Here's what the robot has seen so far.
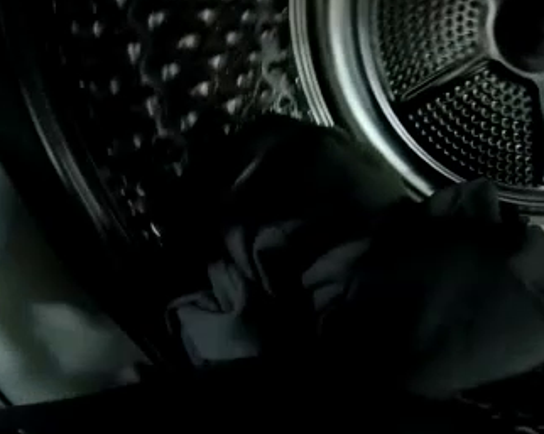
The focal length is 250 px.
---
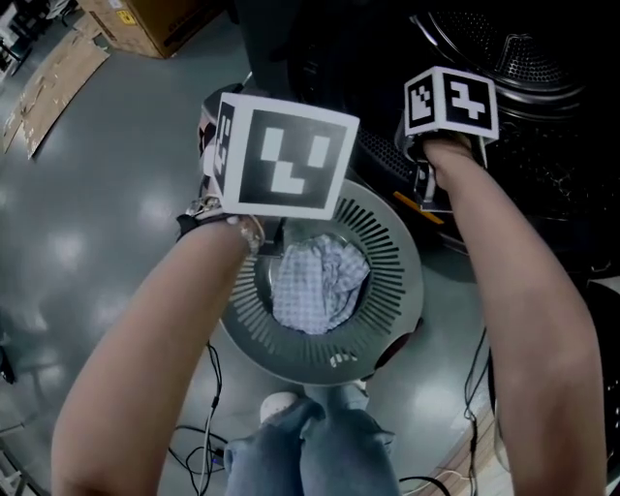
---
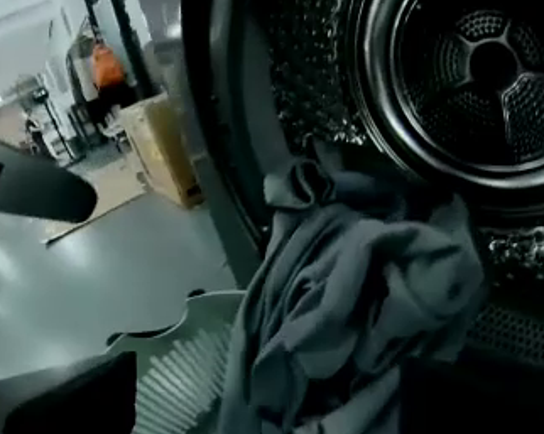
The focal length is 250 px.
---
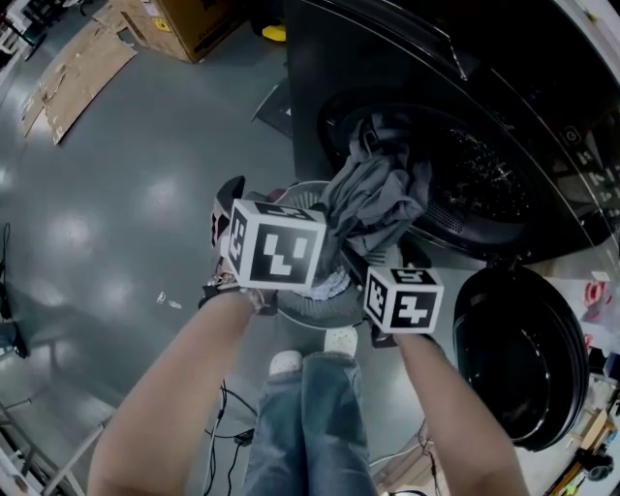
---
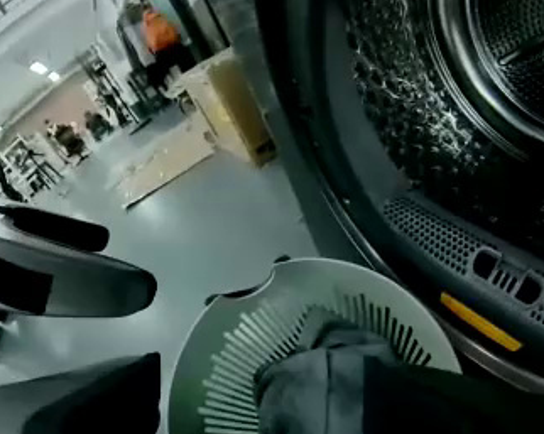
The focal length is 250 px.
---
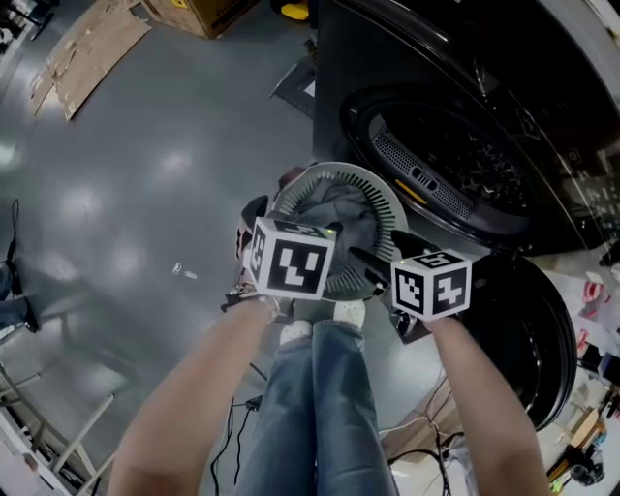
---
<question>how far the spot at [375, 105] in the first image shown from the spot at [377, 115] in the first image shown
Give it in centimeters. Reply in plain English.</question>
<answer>The distance separating the spot at [375, 105] in the first image shown and the spot at [377, 115] in the first image shown is roughly 1.5 cm.</answer>
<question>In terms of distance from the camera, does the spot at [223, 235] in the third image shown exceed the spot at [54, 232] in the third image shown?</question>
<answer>no</answer>
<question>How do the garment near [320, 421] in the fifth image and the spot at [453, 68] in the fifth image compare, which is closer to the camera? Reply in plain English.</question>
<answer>The nearer to the camera, of the garment near [320, 421] in the fifth image and the spot at [453, 68] in the fifth image, is the garment near [320, 421] in the fifth image.</answer>
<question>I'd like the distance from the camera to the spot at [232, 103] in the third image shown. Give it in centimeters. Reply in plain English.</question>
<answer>The spot at [232, 103] in the third image shown is at a depth of 21.7 cm.</answer>
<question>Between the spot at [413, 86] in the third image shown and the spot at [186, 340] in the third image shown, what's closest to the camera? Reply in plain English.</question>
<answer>For the spot at [413, 86] in the third image shown versus the spot at [186, 340] in the third image shown, closer to the camera is the spot at [186, 340] in the third image shown.</answer>
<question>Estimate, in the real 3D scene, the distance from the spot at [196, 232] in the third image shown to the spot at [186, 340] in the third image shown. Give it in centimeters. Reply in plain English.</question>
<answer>The direct distance between the spot at [196, 232] in the third image shown and the spot at [186, 340] in the third image shown works out to 66.9 cm.</answer>
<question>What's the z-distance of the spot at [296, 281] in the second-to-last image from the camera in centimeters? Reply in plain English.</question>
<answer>The spot at [296, 281] in the second-to-last image appears at a camera distance of 37.3 cm.</answer>
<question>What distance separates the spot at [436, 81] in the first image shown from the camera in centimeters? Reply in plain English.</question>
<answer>In camera coordinates, the spot at [436, 81] in the first image shown has a depth of 27.6 cm.</answer>
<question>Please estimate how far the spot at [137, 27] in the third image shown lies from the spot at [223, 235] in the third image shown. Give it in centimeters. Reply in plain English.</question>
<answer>A string stretched from the spot at [137, 27] in the third image shown to the spot at [223, 235] in the third image shown would measure 284.3 cm.</answer>
